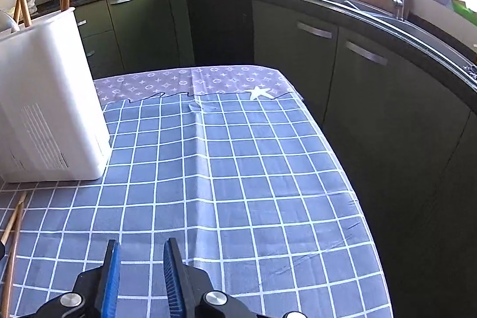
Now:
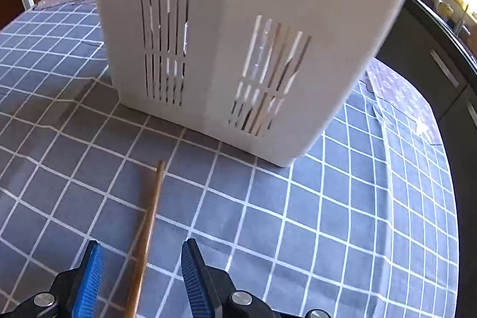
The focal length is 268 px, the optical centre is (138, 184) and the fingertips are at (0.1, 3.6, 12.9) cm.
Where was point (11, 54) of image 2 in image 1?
out of view
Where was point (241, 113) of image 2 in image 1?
[49, 159]
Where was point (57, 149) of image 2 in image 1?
out of view
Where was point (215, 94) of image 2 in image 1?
[33, 155]
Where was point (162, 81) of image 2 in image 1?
[14, 160]
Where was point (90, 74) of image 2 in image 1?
out of view
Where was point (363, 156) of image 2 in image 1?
[173, 143]
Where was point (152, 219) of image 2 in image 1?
[17, 235]
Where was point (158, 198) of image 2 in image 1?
[20, 223]
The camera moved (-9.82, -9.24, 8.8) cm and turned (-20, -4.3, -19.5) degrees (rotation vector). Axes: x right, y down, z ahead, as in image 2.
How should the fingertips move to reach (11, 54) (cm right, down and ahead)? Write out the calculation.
Match in image 1: out of view, so can't triangulate
Depth by eye ≈ 24.1 cm
Right of the camera ≈ -13.7 cm
Down from the camera ≈ -14.0 cm
From the fingertips = (right, down, depth) - fingertips = (-13.7, -14.0, 24.1) - (0.1, 3.6, 12.9) = (-13.8, -17.6, 11.2) cm
Between the fingers? no
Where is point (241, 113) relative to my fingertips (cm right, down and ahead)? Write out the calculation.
Match in image 1: (49, 159)
Lens distortion: too large to triangulate
Depth by eye ≈ 13.6 cm
Right of the camera ≈ 5.7 cm
Down from the camera ≈ -3.9 cm
From the fingertips = (right, down, depth) - fingertips = (5.7, -3.9, 13.6) - (0.1, 3.6, 12.9) = (5.6, -7.5, 0.7) cm
Between the fingers? no
